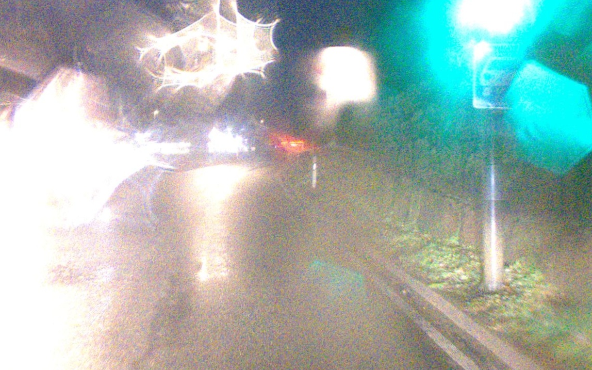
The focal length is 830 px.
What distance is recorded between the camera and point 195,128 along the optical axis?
6843 centimetres

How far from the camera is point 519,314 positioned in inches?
296

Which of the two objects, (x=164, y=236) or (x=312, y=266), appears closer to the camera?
(x=312, y=266)

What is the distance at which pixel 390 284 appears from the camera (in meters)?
9.16

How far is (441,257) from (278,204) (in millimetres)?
13238

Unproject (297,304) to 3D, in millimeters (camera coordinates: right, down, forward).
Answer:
(9, 1120, 8290)

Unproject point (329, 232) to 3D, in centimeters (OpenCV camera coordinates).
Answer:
(60, 83, 1519)

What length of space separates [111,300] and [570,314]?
4257 mm

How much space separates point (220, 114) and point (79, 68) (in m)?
37.0

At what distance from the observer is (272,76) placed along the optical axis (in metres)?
22.8

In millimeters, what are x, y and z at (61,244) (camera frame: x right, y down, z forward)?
(-3645, 885, 12861)

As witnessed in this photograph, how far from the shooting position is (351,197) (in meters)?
20.7

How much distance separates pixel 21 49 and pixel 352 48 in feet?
32.1

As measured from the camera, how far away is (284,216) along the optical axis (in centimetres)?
1838

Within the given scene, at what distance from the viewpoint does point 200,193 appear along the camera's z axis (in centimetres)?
6858

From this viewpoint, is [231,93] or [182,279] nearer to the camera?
[182,279]

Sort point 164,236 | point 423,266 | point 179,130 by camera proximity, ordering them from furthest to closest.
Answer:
point 179,130 > point 164,236 > point 423,266

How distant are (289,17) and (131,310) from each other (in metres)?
15.8

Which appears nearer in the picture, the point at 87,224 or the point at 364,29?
the point at 87,224

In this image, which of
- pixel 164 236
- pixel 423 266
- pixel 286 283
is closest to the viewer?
pixel 286 283

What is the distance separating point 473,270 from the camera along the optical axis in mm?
8423

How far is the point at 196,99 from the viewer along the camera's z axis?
68.3 meters

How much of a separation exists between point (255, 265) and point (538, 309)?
170 inches
